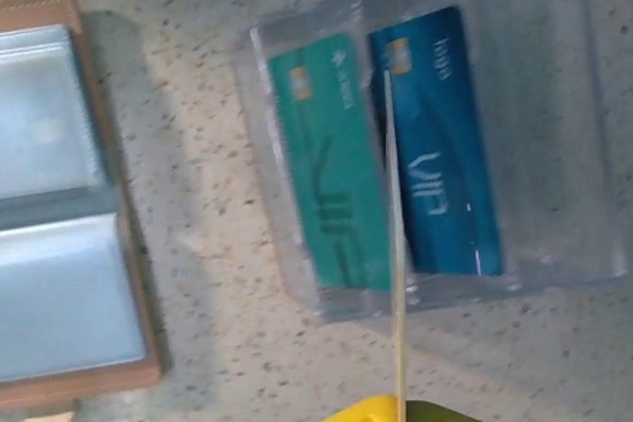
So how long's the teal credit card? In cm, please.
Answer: I'd guess 8.5 centimetres.
